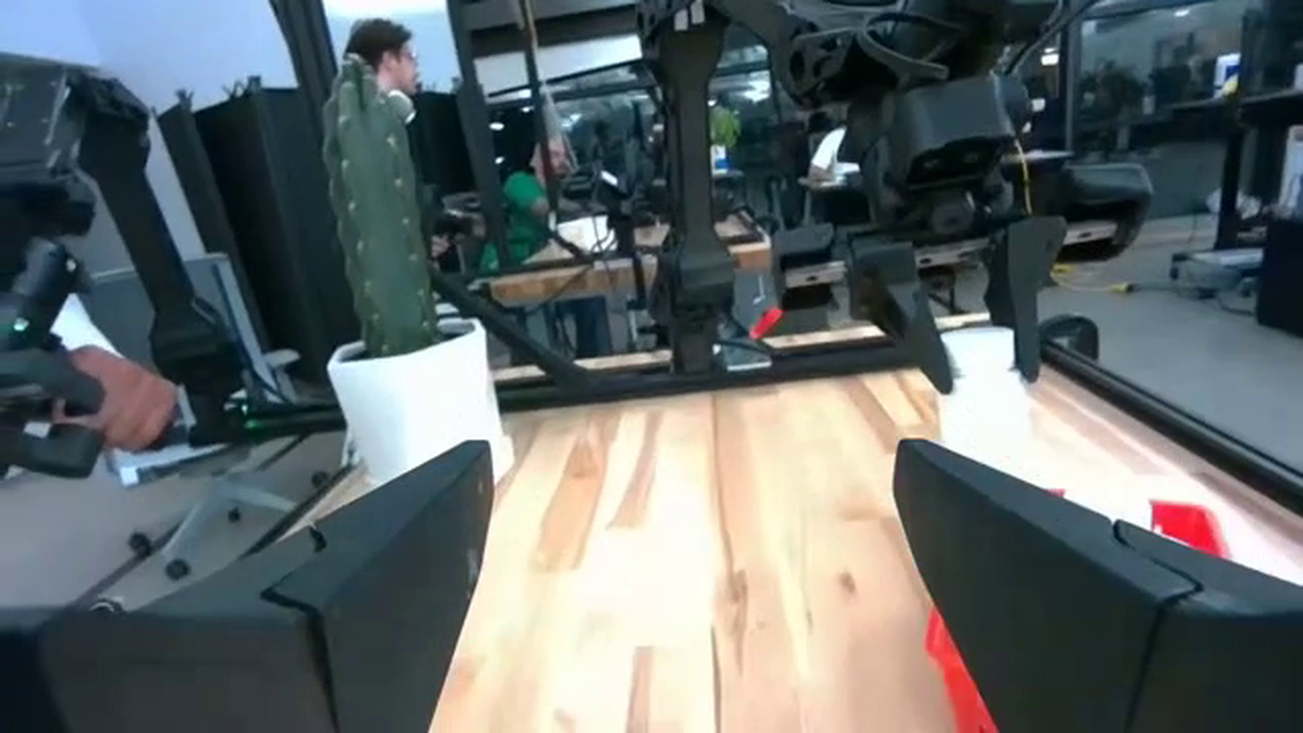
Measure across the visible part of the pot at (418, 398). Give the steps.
Real span ~ 12.6 cm
Opposite edges: (348, 430), (494, 395)
Span in pixels = sqrt((494 - 348)**2 + (430 - 395)**2) = 150 px
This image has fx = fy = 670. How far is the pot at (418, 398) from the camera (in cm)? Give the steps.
Distance = focal length * real span / span in pixels = 670 * 12.6 / 150 = 56.3 cm
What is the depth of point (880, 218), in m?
0.35
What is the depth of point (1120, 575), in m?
0.06
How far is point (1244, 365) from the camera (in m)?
2.63
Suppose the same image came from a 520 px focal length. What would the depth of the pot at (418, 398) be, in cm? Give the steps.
Distance = focal length * real span / span in pixels = 520 * 12.6 / 150 = 43.7 cm
